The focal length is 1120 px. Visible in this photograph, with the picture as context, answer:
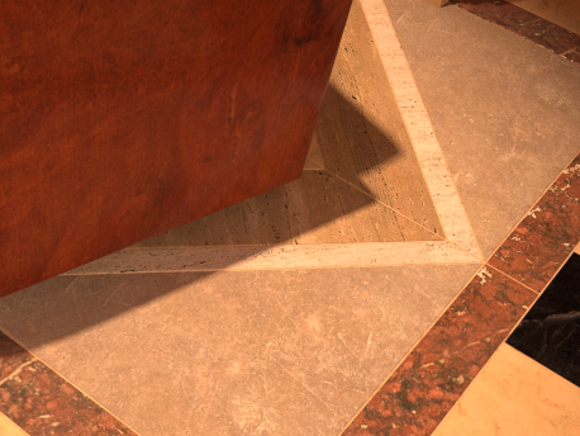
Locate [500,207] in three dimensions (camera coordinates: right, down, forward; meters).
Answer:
(0.34, -0.02, 1.84)

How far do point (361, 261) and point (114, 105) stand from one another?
501 mm

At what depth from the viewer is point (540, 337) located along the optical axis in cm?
166

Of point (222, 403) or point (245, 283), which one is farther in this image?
point (245, 283)

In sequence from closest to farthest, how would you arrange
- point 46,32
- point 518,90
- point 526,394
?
point 46,32
point 526,394
point 518,90

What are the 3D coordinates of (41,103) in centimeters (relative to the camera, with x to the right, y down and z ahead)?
(-30, -14, 132)

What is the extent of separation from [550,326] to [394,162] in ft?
1.26

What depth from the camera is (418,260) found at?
68.3 inches

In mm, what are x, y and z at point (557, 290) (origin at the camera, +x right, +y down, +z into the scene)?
(402, 108, 1730)

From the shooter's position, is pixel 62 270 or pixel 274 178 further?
pixel 274 178

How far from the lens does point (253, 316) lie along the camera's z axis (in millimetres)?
1612

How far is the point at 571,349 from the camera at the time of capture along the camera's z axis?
1.65 meters

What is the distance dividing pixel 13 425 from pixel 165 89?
18.5 inches

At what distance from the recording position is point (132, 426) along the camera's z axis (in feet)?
4.78

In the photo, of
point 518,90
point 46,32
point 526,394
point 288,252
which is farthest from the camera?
point 518,90

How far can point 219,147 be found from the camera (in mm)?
1585

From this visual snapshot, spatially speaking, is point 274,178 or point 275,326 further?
point 274,178

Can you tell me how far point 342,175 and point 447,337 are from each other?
0.35m

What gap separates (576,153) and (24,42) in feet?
3.53

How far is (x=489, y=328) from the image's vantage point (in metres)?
1.66

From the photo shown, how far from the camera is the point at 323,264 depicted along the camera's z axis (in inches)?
67.0

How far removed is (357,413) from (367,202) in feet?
1.33

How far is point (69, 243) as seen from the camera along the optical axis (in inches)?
60.0
